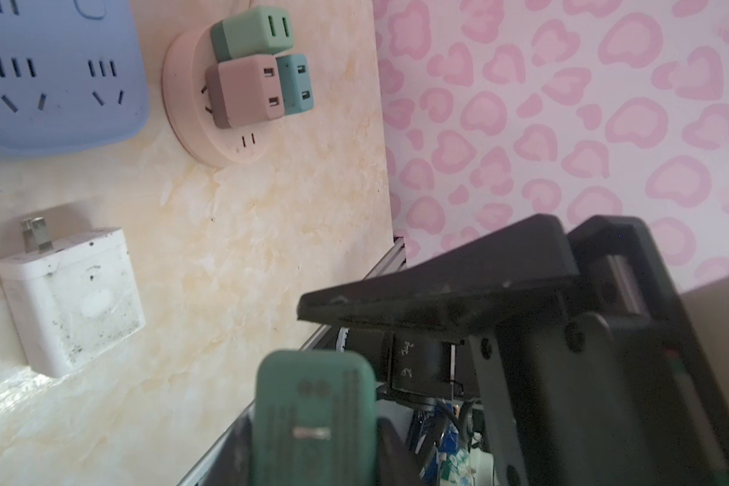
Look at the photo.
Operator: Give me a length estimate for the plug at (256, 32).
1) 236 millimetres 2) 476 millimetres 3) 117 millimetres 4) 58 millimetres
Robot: 4) 58 millimetres
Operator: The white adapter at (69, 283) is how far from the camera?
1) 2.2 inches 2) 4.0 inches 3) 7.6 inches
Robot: 3) 7.6 inches
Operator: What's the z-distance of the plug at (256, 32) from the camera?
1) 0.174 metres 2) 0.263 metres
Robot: 2) 0.263 metres
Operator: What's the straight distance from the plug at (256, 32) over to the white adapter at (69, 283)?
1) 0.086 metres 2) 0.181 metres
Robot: 2) 0.181 metres
